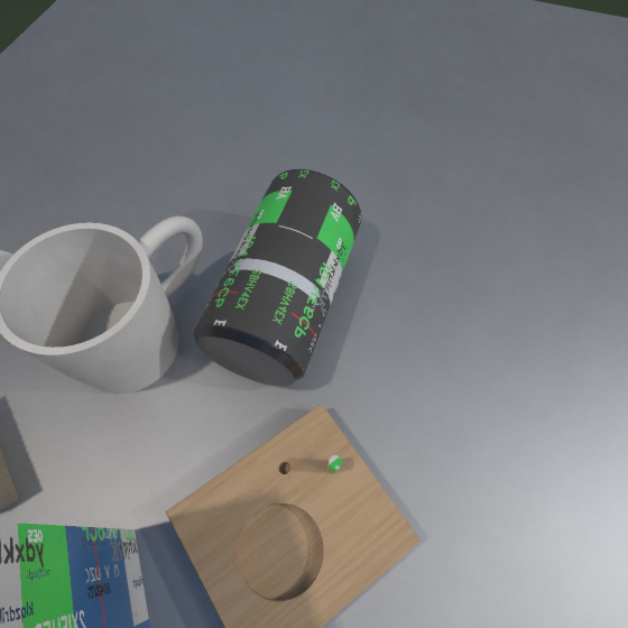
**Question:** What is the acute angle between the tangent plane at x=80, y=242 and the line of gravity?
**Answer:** Approximately 1 deg

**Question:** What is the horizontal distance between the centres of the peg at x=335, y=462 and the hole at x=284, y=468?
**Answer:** Approximately 1 inch

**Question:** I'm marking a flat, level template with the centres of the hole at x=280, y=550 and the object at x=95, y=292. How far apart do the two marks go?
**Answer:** Approximately 6 inches

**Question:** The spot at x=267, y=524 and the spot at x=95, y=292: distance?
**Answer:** Approximately 7 inches

